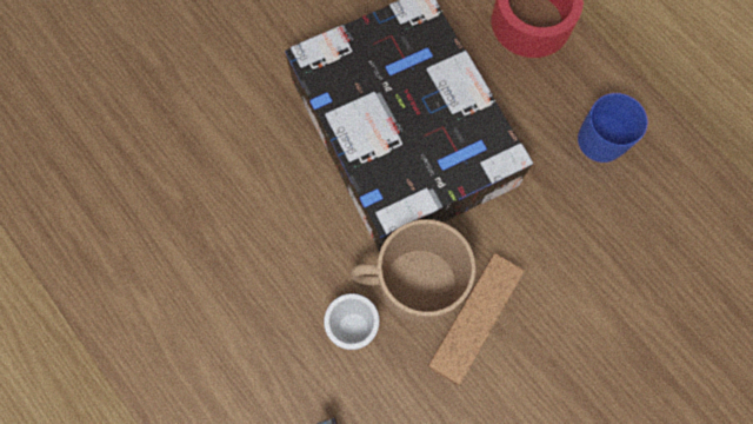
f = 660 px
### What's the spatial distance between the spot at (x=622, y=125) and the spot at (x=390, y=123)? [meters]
0.280

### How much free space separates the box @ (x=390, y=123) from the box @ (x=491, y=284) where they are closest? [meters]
0.059

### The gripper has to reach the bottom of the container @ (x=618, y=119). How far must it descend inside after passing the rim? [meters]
0.051

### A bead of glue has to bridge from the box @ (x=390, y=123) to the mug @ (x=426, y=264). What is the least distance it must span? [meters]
0.006

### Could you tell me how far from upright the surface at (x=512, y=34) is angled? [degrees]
1

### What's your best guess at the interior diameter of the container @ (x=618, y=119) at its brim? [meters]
0.059

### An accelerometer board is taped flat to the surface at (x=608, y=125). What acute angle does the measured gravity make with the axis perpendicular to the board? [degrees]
1

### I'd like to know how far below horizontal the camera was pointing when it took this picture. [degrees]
74

